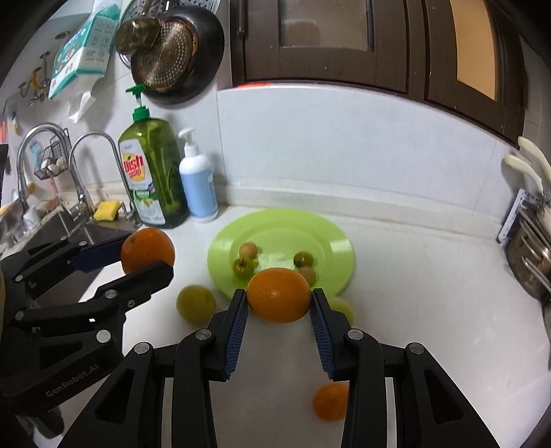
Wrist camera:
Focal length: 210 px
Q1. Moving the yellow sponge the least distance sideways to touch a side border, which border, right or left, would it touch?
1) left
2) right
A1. 1) left

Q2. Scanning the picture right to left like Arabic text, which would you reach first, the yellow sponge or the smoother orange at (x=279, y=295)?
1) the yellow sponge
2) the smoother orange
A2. 2) the smoother orange

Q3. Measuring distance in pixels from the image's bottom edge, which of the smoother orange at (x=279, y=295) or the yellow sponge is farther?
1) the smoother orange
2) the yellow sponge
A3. 2) the yellow sponge

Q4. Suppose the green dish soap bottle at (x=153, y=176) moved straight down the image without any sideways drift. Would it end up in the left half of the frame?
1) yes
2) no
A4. 1) yes

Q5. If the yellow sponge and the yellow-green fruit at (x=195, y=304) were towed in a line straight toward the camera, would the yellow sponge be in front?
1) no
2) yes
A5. 1) no

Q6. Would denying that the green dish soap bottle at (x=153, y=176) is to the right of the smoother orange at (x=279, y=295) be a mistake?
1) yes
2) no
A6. 2) no

